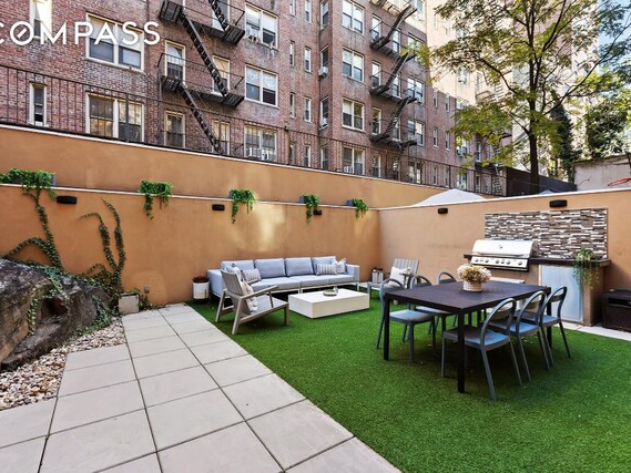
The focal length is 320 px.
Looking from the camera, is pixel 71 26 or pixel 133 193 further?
pixel 71 26

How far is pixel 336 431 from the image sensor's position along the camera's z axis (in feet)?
7.75

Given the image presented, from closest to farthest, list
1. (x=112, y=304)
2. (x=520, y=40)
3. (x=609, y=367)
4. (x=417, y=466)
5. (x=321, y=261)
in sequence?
(x=417, y=466) < (x=609, y=367) < (x=112, y=304) < (x=321, y=261) < (x=520, y=40)

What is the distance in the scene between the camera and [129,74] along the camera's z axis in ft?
32.1

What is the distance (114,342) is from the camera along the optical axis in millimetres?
4395

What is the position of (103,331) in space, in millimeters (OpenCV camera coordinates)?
(-3204, 1443, 4837)

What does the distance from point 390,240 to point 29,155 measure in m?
8.45

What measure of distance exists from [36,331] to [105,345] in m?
0.78

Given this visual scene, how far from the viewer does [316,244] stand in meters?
8.80

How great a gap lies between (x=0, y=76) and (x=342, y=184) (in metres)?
8.93

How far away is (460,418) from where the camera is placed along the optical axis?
253cm

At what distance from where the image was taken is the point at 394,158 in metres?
16.3

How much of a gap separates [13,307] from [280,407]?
331 cm

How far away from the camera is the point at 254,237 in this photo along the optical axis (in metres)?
7.81

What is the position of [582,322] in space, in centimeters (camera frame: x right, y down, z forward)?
(438, 142, 523)

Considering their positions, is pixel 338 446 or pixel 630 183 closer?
pixel 338 446

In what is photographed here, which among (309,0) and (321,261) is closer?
(321,261)

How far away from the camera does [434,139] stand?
18.2m

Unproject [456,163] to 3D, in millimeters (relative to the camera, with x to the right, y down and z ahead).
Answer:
(8484, -4408, 19236)

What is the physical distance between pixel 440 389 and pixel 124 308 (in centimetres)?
556

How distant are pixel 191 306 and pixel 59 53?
323 inches

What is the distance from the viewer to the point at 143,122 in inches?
377

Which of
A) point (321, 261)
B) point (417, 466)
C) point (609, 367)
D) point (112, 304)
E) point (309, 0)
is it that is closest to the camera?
point (417, 466)
